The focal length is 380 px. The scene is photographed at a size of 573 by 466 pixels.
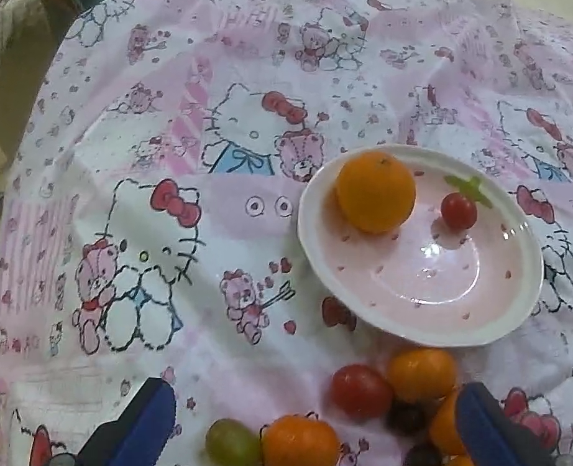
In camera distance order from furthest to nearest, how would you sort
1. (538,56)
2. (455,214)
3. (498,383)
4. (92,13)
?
1. (538,56)
2. (92,13)
3. (455,214)
4. (498,383)

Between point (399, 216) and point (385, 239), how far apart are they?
0.087 feet

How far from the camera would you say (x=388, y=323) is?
0.22 metres

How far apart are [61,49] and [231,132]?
0.21 meters

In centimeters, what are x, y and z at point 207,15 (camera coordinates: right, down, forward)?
(-10.8, -29.4, 45.0)

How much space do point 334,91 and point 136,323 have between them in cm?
30.5

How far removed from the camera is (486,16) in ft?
1.58

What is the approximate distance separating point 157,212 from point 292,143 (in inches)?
5.40

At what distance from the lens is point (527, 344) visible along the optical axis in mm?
237

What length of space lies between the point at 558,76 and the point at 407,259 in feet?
1.54

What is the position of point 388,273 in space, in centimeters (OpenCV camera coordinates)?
(7.6, 2.9, 27.9)

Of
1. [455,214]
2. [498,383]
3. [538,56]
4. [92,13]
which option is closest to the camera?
[498,383]

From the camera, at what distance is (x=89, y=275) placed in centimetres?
24.4

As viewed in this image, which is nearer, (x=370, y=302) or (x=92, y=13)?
(x=370, y=302)

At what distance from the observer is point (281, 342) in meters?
0.24

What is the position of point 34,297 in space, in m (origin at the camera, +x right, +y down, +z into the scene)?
(-0.208, 0.045, 0.262)

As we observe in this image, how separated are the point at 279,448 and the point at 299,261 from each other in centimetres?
13.3

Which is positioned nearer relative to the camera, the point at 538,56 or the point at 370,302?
the point at 370,302

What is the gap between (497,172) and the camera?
0.34 m

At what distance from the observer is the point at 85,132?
32.5 cm

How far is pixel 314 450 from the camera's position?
0.18m

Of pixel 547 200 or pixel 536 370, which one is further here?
pixel 547 200

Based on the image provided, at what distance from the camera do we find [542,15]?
69.1 centimetres
